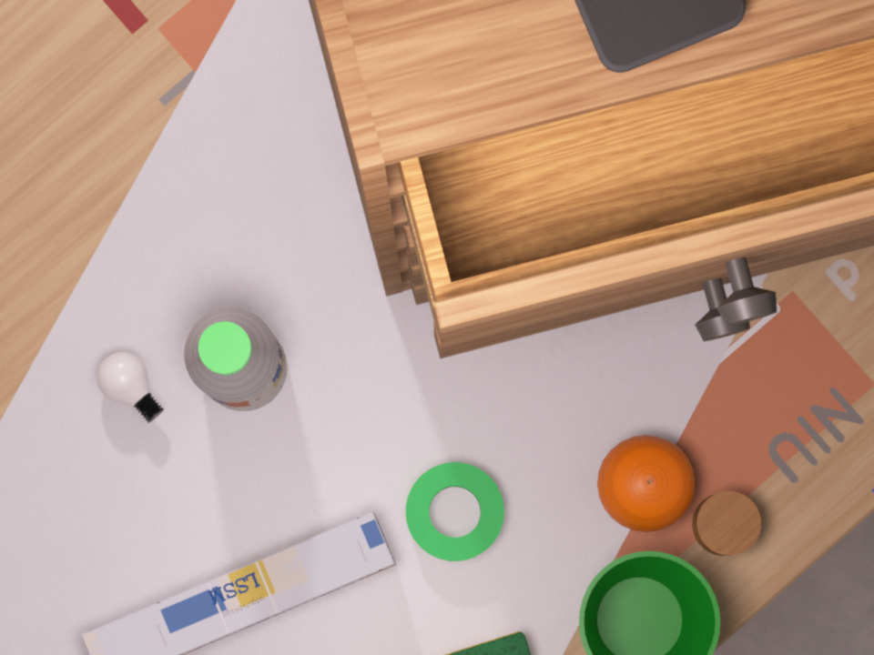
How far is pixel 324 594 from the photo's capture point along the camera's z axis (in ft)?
5.549

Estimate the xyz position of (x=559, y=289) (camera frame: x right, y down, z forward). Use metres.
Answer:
(0.054, -0.017, 1.210)

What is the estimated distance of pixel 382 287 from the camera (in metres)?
1.741

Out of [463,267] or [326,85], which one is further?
[326,85]

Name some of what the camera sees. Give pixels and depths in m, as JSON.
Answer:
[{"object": "box", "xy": [248, 593], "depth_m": 1.676}]

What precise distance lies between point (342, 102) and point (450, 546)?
0.557 m

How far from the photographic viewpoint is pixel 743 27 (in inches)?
47.52

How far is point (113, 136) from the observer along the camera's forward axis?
1751 mm

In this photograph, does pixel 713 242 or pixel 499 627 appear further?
pixel 499 627

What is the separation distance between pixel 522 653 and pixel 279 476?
0.190 meters

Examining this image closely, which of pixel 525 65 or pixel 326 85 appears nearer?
pixel 525 65

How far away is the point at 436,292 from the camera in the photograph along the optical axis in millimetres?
1227

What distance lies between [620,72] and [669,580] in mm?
567

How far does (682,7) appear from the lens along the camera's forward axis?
1200 millimetres

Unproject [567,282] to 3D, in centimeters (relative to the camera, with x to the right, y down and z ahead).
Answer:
(5.7, -2.0, 121.0)

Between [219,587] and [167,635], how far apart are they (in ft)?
0.142

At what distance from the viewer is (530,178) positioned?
1305 mm

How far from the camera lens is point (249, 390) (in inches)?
63.97
